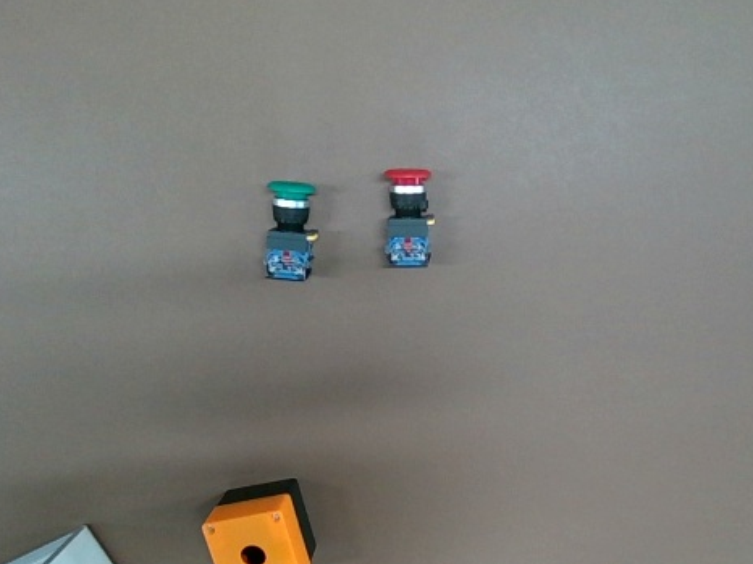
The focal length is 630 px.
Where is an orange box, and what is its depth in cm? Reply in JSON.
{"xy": [257, 534], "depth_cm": 53.9}
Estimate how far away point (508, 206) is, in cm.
52.9
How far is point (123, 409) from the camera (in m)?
0.57
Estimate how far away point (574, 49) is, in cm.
49.7
